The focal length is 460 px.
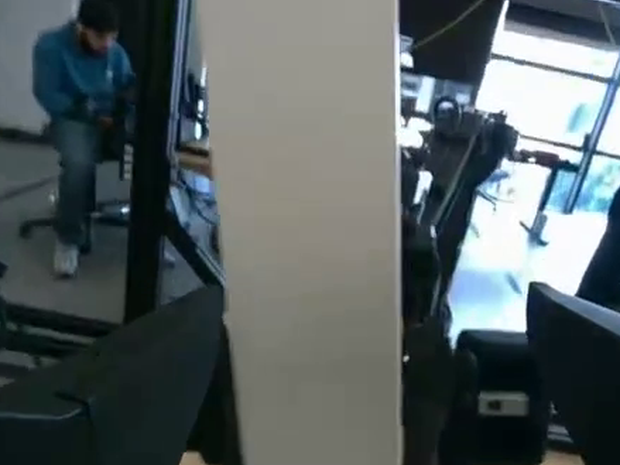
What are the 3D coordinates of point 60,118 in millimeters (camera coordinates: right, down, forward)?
(-1244, -572, 2367)

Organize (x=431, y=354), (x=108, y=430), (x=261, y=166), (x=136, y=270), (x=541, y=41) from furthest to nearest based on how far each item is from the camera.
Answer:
(x=541, y=41), (x=136, y=270), (x=431, y=354), (x=261, y=166), (x=108, y=430)

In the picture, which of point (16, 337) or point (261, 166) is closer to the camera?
point (261, 166)

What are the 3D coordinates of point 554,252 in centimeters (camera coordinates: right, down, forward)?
(182.5, 14.8, 327.6)

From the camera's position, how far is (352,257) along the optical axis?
113 millimetres

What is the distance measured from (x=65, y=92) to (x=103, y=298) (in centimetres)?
103.9

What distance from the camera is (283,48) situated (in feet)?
0.333

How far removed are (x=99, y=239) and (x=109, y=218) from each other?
0.516ft

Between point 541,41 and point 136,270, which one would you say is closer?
point 136,270

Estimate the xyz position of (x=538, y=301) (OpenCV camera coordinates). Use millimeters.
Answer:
(50, 15, 97)

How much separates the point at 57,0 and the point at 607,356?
178.11 inches

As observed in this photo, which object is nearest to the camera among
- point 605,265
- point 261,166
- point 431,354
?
point 261,166

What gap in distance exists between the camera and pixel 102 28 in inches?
87.96

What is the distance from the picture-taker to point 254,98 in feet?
0.344

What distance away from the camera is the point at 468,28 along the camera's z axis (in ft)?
10.016

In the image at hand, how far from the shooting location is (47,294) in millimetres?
2169

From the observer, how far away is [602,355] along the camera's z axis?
0.076 metres

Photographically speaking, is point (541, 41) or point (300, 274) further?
point (541, 41)

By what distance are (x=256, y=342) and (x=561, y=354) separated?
70 mm

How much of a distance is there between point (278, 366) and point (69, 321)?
657 mm

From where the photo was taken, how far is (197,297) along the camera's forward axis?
96mm

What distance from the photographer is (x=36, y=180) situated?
3.400 m

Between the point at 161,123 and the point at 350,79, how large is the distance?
451mm
